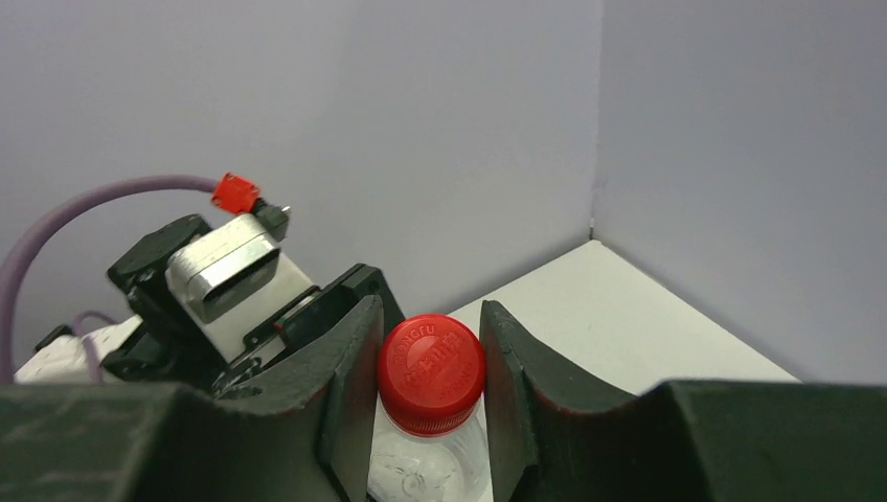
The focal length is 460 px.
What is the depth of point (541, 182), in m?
0.901
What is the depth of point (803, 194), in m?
0.608
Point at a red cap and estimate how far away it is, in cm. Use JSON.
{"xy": [432, 365], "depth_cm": 12.2}
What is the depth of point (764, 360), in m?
0.764
